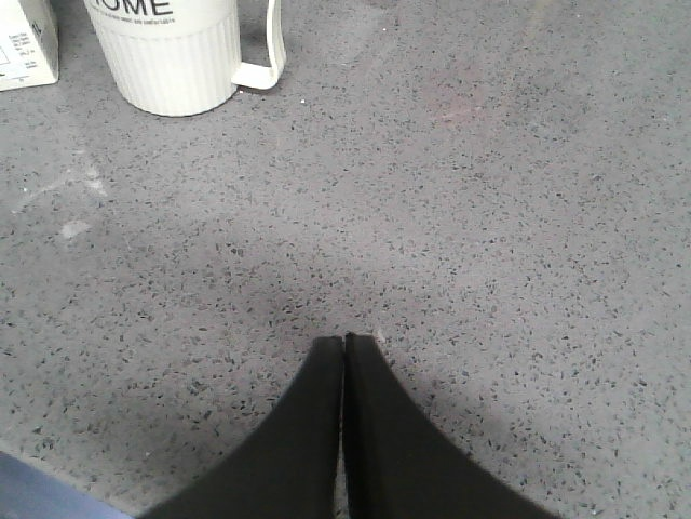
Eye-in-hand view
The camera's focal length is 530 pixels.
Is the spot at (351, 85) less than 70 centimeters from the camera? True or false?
true

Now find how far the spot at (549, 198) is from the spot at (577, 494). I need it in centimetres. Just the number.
15.6

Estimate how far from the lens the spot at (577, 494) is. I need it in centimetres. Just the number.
21.5

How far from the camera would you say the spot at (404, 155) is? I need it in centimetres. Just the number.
31.4

